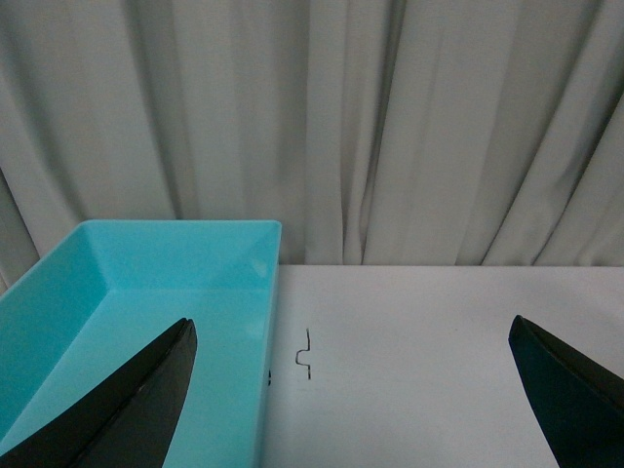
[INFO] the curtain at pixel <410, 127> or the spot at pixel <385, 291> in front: The curtain at pixel <410, 127>.
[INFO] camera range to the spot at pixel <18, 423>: 35.0 cm.
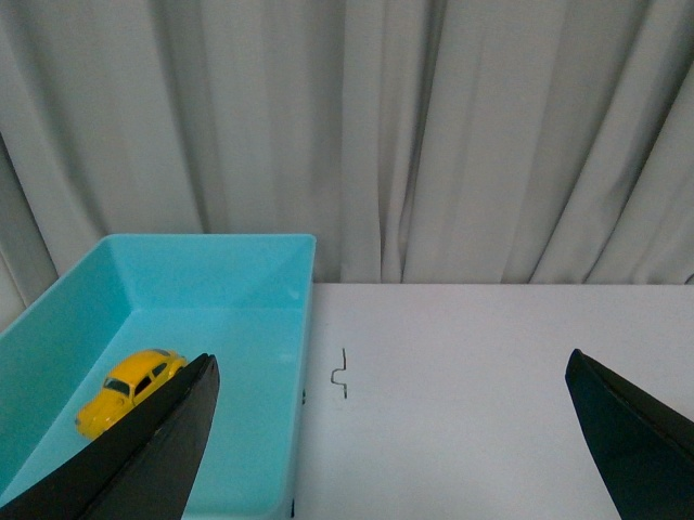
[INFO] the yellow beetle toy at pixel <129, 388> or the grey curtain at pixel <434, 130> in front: The yellow beetle toy.
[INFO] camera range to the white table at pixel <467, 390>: 43.2 cm.
